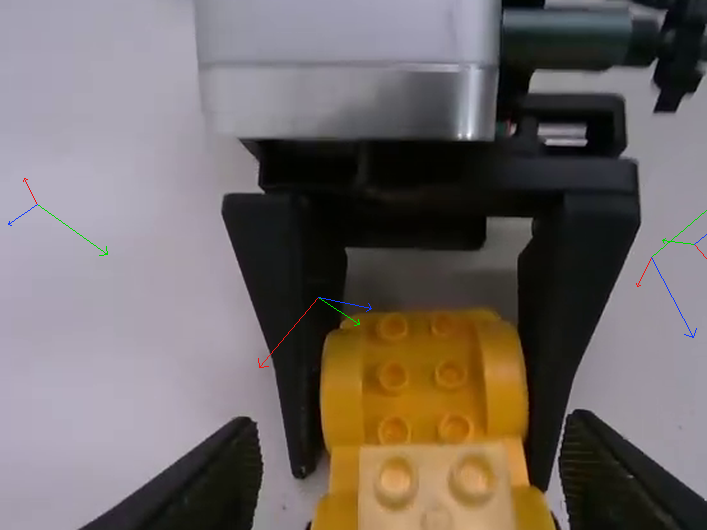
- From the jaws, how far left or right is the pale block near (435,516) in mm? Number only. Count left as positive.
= -5
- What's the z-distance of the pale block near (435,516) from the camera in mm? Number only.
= 100
